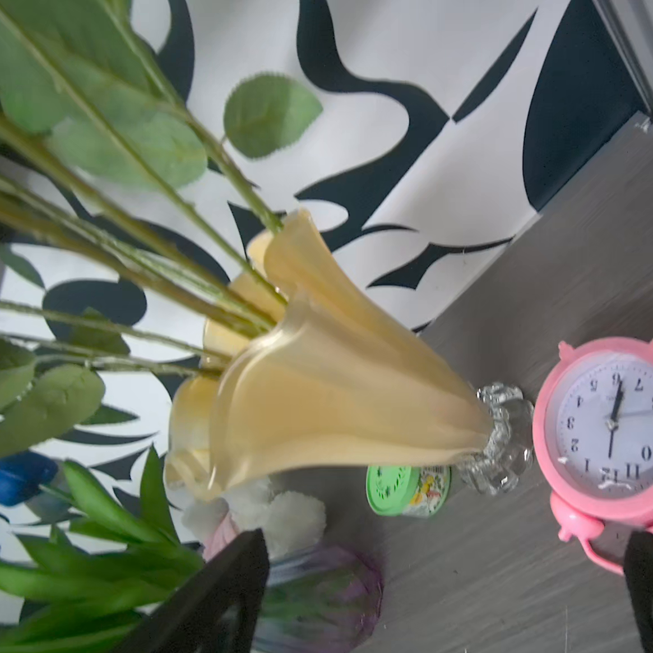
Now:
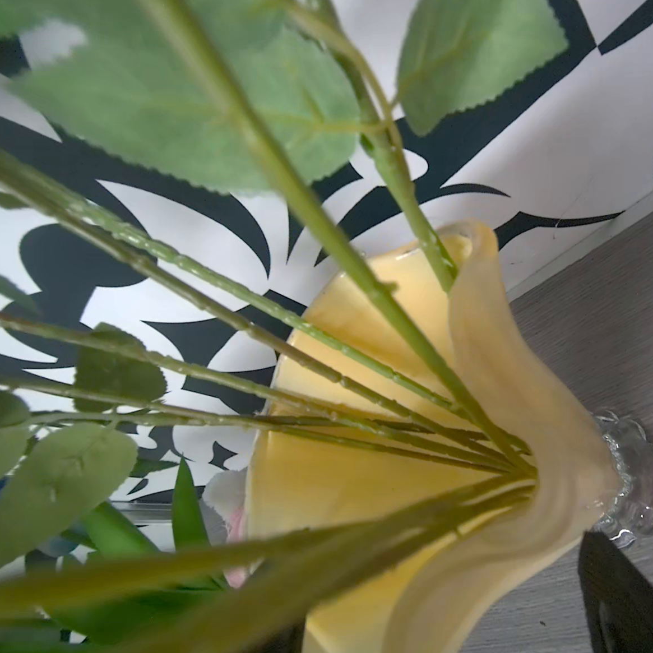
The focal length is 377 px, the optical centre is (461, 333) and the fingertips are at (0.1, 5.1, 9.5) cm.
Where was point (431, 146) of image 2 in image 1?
[349, 199]
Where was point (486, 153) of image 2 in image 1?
[391, 201]
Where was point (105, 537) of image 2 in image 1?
[82, 494]
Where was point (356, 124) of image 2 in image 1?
[204, 152]
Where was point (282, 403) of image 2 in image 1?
[209, 358]
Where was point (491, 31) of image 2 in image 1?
[288, 107]
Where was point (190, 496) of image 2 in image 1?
[156, 474]
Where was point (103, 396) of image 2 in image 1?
[84, 348]
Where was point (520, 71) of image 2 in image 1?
[305, 125]
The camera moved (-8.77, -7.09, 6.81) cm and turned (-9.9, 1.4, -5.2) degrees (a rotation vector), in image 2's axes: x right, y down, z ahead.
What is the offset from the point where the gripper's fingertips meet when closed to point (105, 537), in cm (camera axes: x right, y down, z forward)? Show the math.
Same point in image 1: (82, 494)
Lens distortion: small
Corrected for the turn = (82, 494) rotated by (9.9, -1.4, 5.2) degrees = (72, 391)
Disparity in y = 391 - 537 = -146 px
Pixels from centre = 391 - 333 = 58 px
Depth = (focal length * move down - pixels from centre * move ahead) / disparity = (377 * (-7.09) - 58 * 6.81) / (-146) = (-2672.93 - 394.98) / (-146) = -3067.91 / (-146) = 21.0 cm
Right of the camera: about -19.9 cm
Down from the camera: about 10.6 cm
Offset = (right, down, depth) - fingertips = (-19.9, 10.6, 21.0) - (0.1, 5.1, 9.5) = (-20.0, 5.5, 11.5) cm
Between the fingers? no
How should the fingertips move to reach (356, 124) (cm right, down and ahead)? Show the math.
Same point in image 1: (204, 152)
Lens distortion: small
Corrected for the turn = (204, 152) rotated by (9.9, -1.4, 5.2) degrees = (183, 32)
Disparity in x = 183 - 356 = -173 px
Pixels from centre = 183 - 461 = -278 px
Depth = (focal length * move right - pixels from centre * move ahead) / disparity = (377 * (-8.77) - (-278) * 6.81) / (-173) = (-3306.29 - (-1893.18)) / (-173) = -1413.11 / (-173) = 8.2 cm
Right of the camera: about -2.3 cm
Down from the camera: about -4.3 cm
Offset = (right, down, depth) - fingertips = (-2.3, -4.3, 8.2) - (0.1, 5.1, 9.5) = (-2.4, -9.4, -1.3) cm
Between the fingers? no
